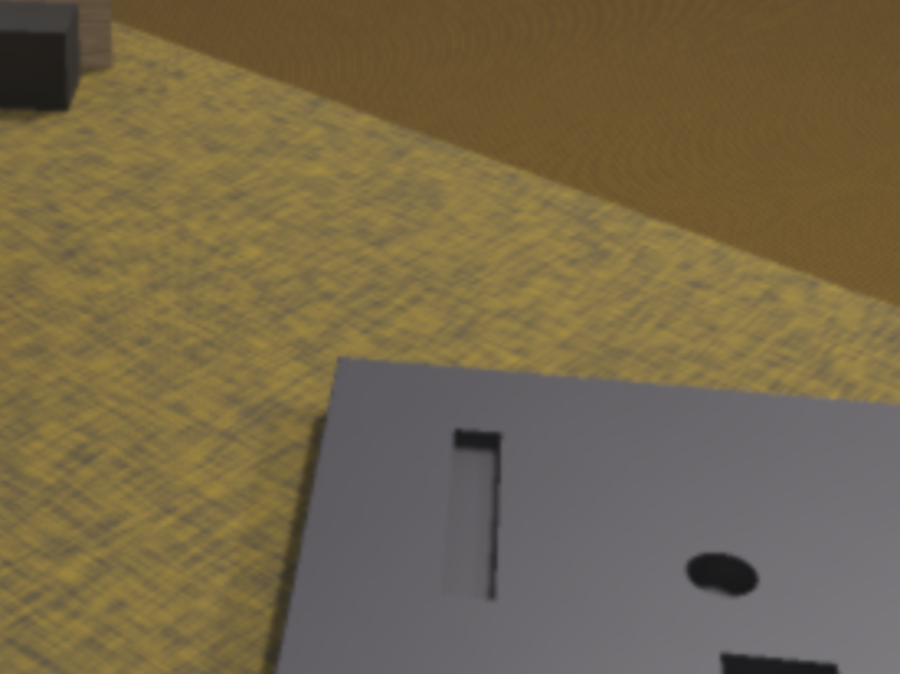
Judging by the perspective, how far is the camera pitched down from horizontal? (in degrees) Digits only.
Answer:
30
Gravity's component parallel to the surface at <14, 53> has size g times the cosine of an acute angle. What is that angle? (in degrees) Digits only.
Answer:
0
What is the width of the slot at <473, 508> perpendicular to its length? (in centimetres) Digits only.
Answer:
1.3
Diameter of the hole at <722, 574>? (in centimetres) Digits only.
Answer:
1.7
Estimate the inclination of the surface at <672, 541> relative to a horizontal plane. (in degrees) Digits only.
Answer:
0
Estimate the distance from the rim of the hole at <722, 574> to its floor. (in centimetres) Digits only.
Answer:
0.8
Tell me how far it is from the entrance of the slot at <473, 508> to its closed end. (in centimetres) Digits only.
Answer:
0.5
